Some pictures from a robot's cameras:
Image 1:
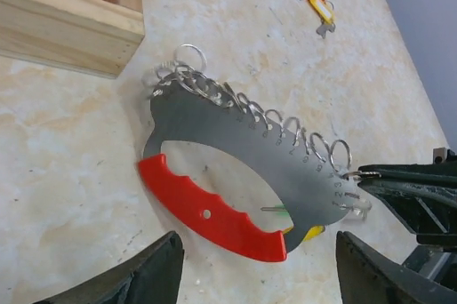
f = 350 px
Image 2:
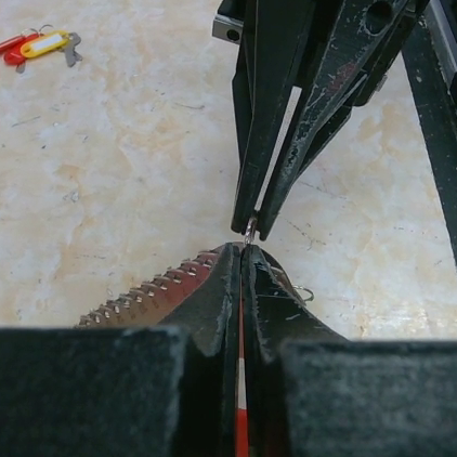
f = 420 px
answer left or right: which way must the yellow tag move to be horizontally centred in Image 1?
left
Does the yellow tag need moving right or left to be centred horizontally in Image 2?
right
